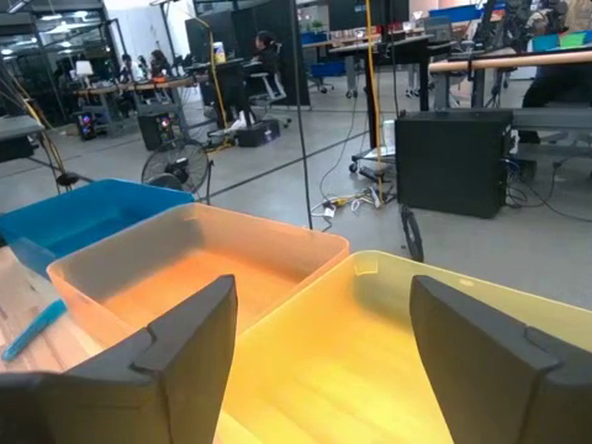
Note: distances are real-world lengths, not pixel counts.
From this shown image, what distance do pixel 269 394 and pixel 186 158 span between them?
117.73 inches

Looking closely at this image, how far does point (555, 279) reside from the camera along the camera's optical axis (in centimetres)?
173.8

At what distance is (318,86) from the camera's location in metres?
6.225

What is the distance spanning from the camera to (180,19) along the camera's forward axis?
4993mm

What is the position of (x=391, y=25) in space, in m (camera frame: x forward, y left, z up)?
(2.944, -0.701, 1.446)

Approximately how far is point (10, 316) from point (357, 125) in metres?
4.660

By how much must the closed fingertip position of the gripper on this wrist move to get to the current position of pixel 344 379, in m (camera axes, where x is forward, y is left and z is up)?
(0.191, -0.028, -0.099)

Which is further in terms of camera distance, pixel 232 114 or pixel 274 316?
pixel 232 114

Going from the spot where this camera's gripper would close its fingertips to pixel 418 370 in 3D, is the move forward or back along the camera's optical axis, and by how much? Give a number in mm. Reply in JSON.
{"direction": "forward", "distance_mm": 188}

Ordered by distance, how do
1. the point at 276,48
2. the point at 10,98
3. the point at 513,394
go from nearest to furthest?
the point at 513,394 < the point at 10,98 < the point at 276,48

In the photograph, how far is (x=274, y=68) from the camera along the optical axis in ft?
16.612

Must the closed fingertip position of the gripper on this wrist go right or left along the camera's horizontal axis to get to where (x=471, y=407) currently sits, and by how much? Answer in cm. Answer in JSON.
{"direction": "right", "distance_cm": 2.6}

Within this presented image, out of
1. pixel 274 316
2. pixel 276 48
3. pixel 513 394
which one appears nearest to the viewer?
pixel 513 394

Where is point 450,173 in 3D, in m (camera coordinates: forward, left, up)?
(2.331, -0.896, 0.282)

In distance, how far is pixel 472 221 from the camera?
2323 mm

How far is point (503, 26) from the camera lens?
8.503 feet

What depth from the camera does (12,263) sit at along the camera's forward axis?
57.5 cm

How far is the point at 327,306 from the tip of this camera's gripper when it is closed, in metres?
0.222

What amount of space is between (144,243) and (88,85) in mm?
5778

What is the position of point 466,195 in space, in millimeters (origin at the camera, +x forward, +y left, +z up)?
(2325, -986, 153)

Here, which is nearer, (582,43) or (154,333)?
(154,333)

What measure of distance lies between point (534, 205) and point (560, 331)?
247.7 centimetres

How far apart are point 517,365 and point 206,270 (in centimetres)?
43.5

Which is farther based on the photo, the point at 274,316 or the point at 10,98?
the point at 10,98

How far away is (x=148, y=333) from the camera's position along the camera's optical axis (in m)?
0.070

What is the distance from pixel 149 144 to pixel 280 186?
9.626 ft

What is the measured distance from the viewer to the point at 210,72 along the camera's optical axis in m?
4.872
